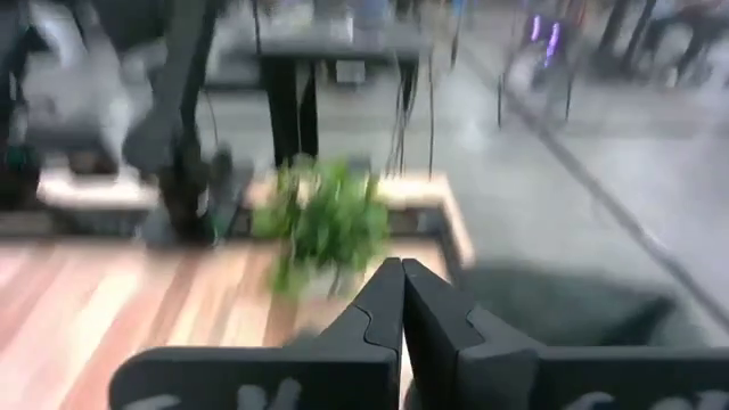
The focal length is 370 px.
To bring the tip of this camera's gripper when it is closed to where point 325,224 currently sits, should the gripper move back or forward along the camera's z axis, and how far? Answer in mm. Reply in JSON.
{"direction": "forward", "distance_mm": 282}

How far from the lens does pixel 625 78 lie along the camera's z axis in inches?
144.89

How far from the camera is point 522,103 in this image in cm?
327.3

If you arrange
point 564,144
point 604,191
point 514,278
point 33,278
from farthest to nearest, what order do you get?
point 564,144 → point 604,191 → point 33,278 → point 514,278

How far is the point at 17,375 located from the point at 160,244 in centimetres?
20.3

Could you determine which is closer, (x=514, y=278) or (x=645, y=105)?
(x=514, y=278)

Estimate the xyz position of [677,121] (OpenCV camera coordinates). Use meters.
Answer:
(2.740, -0.762, 3.219)

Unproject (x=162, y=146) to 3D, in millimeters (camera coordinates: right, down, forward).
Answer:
(-239, -72, 430)

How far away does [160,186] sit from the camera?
464 mm

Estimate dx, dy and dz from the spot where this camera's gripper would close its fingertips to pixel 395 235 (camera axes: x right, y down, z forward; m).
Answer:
(0.035, 0.023, 0.455)

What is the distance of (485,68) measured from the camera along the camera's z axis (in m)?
3.582

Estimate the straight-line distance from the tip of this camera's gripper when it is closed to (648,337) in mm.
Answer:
215

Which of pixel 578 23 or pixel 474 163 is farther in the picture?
pixel 578 23

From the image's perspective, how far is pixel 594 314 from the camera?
9.33 inches

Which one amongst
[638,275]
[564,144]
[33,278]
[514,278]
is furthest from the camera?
[564,144]

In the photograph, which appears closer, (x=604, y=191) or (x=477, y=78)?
(x=604, y=191)

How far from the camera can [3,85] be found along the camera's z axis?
0.271 metres

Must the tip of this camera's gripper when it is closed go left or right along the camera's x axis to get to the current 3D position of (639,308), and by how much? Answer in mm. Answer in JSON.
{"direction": "right", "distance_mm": 174}

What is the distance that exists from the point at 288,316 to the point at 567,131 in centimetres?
316.6

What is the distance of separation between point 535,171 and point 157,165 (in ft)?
8.361

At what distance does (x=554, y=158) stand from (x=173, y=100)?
2.804 m

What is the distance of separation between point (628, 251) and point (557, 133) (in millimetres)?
1330

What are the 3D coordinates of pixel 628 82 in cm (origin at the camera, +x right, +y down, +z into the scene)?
(263.9, -126.1, 368.1)

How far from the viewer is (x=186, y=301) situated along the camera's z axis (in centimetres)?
46.1

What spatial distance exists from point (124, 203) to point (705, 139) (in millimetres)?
4119

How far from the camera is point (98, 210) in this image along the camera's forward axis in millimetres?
541

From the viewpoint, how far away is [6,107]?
275 mm
